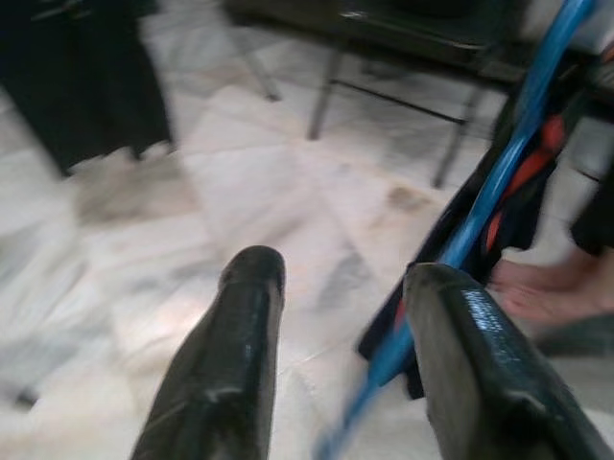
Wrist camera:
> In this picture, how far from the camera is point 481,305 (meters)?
Roughly 0.072 meters.
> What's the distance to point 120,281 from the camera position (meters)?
The depth is 0.939 meters.
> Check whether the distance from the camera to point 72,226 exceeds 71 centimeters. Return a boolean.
True
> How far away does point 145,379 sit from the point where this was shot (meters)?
It's 0.819 meters away.
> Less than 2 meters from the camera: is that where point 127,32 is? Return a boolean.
True
